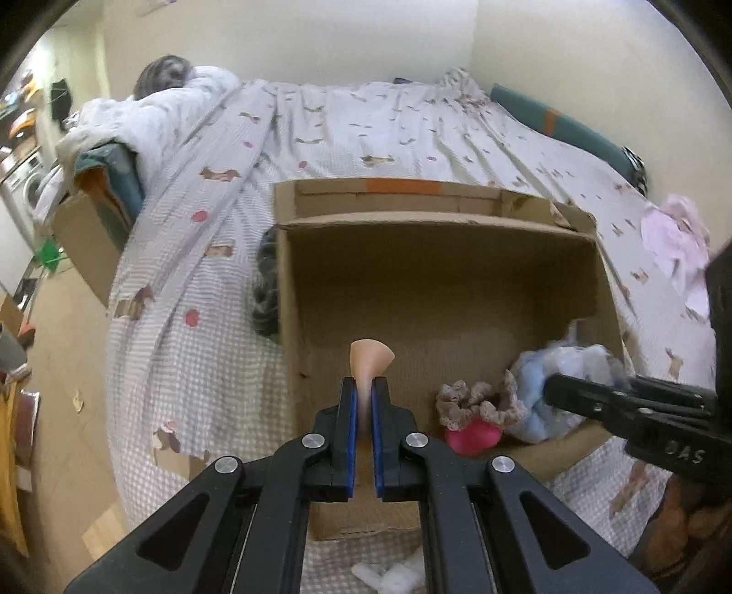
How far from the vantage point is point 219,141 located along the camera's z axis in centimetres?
46.6

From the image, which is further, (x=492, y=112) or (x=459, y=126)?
(x=492, y=112)

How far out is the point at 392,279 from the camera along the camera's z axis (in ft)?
0.850

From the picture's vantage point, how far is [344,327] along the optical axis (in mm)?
252

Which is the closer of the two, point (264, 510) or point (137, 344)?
point (264, 510)

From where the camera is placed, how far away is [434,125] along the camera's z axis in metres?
0.829

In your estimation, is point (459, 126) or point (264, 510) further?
point (459, 126)

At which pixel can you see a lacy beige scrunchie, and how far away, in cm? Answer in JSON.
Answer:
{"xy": [471, 402], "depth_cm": 22.4}

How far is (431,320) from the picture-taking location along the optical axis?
264 millimetres

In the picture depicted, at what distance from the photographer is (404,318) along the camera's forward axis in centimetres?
26.2

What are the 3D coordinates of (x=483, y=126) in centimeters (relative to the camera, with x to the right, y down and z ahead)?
(47.3, -72.4, 85.6)

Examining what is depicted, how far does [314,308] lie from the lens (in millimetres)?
253

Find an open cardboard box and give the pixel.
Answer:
(293, 293)

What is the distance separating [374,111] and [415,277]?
883 mm

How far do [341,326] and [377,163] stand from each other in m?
0.422

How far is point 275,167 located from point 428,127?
23.47 inches

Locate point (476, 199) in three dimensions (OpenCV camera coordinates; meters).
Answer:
(0.160, -0.156, 0.351)

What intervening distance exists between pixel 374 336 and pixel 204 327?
190 mm

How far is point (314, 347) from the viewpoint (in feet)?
0.801

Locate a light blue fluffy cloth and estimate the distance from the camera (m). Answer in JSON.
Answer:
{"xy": [535, 389], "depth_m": 0.201}
